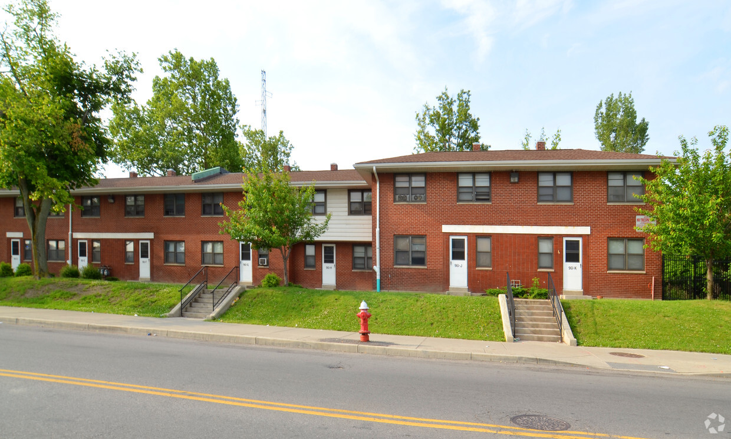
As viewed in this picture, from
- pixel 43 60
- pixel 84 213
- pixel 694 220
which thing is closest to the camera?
pixel 694 220

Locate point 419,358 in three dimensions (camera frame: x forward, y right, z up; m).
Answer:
(11.32, 1.29, -3.32)

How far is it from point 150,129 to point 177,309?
3153 cm

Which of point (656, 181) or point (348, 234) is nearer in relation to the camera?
point (656, 181)

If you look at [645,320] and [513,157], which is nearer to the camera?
[645,320]

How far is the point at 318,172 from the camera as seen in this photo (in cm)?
2641

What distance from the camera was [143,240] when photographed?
87.3ft

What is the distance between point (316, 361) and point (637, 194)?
47.0ft

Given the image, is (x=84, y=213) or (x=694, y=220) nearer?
(x=694, y=220)

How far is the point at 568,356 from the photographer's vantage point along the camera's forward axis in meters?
11.2

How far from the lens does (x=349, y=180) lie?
22641 mm

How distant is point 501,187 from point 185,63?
3600 centimetres

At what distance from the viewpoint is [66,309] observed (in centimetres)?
1847

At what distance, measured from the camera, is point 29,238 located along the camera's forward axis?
2898cm

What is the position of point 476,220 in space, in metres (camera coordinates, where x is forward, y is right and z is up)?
(19.42, 4.53, -0.02)

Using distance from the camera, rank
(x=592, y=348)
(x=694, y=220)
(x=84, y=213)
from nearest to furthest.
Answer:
(x=592, y=348) → (x=694, y=220) → (x=84, y=213)

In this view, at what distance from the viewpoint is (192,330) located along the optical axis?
1397cm

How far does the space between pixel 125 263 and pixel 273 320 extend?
15.3 metres

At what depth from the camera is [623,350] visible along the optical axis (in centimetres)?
1209

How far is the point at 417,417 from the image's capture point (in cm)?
649

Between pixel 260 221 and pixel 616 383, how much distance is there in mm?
12532

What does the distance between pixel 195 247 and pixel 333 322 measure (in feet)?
43.5

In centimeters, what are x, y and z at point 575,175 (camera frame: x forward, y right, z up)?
(1889, 837, 176)
